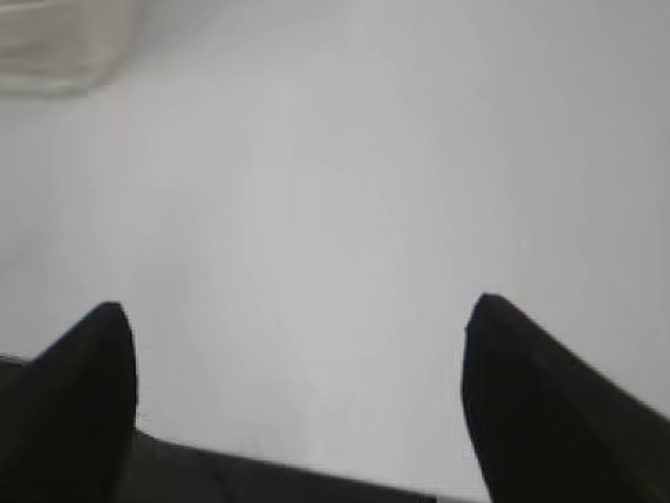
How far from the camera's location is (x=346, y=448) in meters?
0.311

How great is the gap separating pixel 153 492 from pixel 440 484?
0.127 meters

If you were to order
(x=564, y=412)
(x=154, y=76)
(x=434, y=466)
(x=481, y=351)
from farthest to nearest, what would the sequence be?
(x=154, y=76) > (x=434, y=466) > (x=481, y=351) > (x=564, y=412)

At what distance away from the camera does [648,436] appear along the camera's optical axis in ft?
0.261

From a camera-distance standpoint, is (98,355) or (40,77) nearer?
(98,355)

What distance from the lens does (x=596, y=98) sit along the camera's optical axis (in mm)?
372

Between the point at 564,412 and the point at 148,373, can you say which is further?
the point at 148,373

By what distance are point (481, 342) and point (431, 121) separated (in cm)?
26.9

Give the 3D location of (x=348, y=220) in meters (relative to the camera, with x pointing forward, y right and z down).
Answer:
(0.348, 0.007, -0.016)

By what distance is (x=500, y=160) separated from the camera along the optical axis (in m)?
0.359

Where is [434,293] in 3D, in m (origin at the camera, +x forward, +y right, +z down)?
(0.335, 0.049, 0.020)

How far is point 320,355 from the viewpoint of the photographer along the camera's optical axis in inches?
12.78

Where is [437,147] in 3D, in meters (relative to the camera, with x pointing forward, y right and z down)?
(0.362, 0.055, -0.056)

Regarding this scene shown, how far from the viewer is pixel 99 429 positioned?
101mm

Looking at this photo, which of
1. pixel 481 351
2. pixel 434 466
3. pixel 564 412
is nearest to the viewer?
pixel 564 412

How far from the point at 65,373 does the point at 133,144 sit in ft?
0.948

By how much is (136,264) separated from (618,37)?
29.4 centimetres

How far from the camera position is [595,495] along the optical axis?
0.077 meters

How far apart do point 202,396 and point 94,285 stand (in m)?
0.079

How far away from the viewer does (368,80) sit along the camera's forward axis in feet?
1.230

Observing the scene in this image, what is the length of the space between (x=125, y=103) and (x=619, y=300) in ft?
0.911

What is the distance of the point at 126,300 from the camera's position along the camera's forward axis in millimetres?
333
